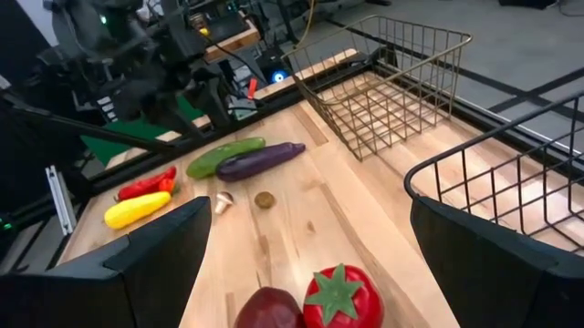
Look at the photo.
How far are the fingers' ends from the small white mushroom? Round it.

39 centimetres

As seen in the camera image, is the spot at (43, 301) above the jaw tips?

No

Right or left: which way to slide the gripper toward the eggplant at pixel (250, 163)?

Left

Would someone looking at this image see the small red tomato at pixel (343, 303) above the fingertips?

No

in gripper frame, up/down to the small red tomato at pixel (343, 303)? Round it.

13 centimetres down

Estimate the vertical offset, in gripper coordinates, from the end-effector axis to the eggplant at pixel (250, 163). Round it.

13 centimetres down

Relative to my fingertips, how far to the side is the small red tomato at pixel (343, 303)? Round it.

3 centimetres to the right

